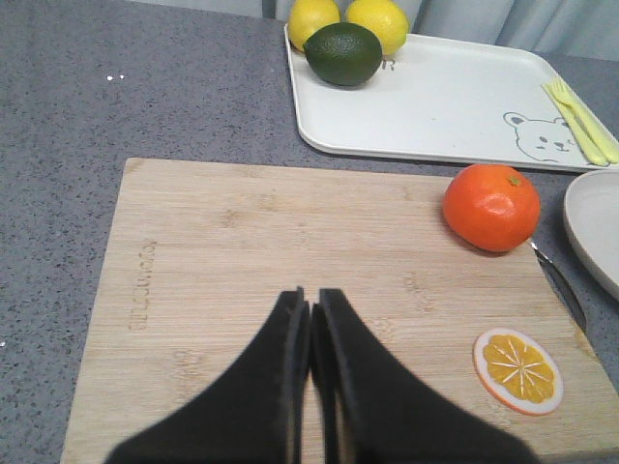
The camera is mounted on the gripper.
Operator: Tell me the distance from the camera to the plate at [592, 197]. Roughly is fine.
Robot: 467 mm
Operator: Is the gripper currently to the right of the plate at [592, 197], so that it must move left? Return a boolean.
Robot: false
